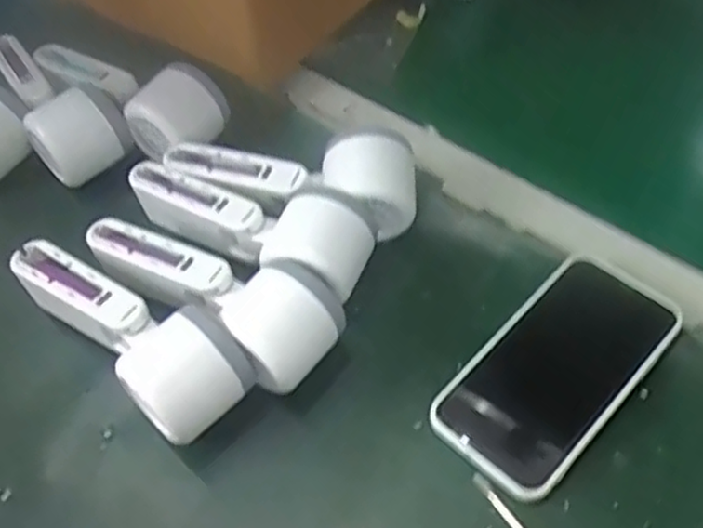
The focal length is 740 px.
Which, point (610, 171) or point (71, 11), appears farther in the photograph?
point (610, 171)

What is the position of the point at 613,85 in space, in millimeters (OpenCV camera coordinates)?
(329, -224, 927)

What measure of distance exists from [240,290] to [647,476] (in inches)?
9.32

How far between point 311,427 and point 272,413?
23mm

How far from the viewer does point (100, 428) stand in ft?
1.36

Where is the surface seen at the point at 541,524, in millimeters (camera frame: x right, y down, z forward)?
(94, 129, 365)

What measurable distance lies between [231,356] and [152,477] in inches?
2.90

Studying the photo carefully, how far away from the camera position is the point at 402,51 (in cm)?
62.1

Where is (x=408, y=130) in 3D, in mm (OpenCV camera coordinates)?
(41, -96, 529)

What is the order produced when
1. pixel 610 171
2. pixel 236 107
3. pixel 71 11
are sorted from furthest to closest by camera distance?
pixel 610 171, pixel 71 11, pixel 236 107

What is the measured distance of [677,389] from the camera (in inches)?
15.77

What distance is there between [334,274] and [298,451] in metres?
0.10

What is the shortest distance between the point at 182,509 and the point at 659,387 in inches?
10.34

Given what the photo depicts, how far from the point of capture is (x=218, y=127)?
532mm

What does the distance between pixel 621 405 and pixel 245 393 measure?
0.20m

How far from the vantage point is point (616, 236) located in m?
0.46

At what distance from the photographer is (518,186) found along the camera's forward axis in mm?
483

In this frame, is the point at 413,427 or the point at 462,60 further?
the point at 462,60

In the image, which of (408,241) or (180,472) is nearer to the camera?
(180,472)

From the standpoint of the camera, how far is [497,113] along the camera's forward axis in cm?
79.9

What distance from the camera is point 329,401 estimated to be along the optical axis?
0.41 m

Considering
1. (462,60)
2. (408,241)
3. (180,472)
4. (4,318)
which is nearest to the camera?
(180,472)

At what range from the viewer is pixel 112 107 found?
0.51 meters
